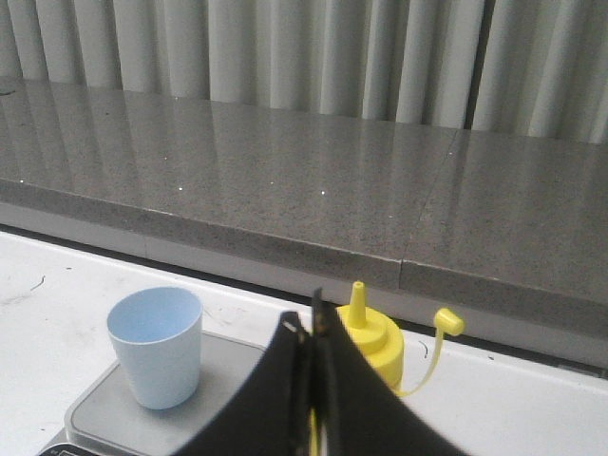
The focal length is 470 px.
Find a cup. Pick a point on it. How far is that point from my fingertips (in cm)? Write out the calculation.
Where the fingertips would meet: pixel (313, 345), depth ≈ 11.7 cm
Cup: pixel (157, 345), depth ≈ 35.5 cm
Ahead = object depth − fingertip depth = 35.5 − 11.7 = 23.8 cm
Right of the fingertips ≈ -11.1 cm
Down from the fingertips ≈ 6.5 cm
Total distance = √(ahead² + right² + down²) = √(23.8² + (-11.1)² + 6.5²) = 27.1 cm
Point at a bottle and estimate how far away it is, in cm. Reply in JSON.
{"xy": [372, 345], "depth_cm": 28.2}
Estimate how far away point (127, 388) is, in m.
0.421
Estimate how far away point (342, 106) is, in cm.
116.2
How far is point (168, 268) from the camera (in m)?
0.681
